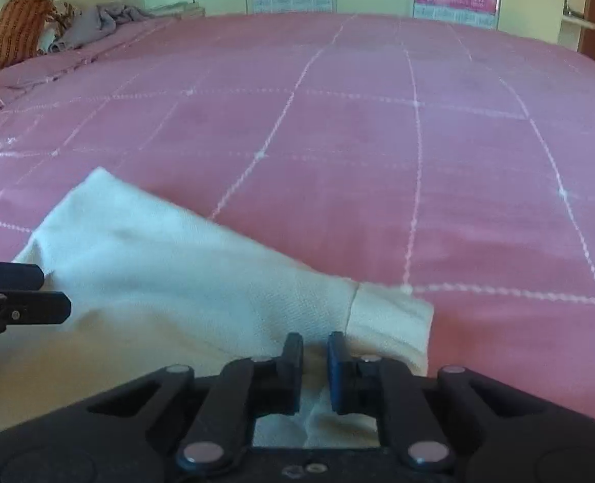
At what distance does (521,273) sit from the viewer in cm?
22.7

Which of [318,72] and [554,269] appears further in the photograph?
[318,72]

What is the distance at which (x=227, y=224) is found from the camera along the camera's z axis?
0.926ft

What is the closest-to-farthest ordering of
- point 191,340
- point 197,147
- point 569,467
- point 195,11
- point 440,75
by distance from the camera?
point 569,467, point 191,340, point 197,147, point 440,75, point 195,11

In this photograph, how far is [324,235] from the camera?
0.877 feet

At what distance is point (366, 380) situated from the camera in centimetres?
9.8

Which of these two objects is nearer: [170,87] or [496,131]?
[496,131]

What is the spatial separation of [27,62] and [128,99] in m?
0.662

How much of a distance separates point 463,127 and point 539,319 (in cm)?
26.7

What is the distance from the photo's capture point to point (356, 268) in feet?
0.790

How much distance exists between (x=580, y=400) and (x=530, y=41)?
1.118m

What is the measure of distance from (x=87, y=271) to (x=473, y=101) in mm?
483

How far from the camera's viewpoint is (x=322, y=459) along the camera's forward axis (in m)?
0.056

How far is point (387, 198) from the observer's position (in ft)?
0.975

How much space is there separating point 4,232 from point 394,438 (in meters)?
0.395

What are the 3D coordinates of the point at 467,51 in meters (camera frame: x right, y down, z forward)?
(0.343, -0.396, 0.661)

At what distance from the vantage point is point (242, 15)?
1082 mm

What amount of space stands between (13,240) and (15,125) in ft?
1.362

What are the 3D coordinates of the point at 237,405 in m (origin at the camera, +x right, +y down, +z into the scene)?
(-0.013, 0.034, 0.073)

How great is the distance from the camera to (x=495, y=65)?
599 millimetres

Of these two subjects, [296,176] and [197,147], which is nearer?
[296,176]

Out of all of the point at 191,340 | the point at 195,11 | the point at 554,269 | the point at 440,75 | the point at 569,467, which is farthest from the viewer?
the point at 195,11

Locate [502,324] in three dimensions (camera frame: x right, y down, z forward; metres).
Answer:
(0.119, 0.048, 0.196)
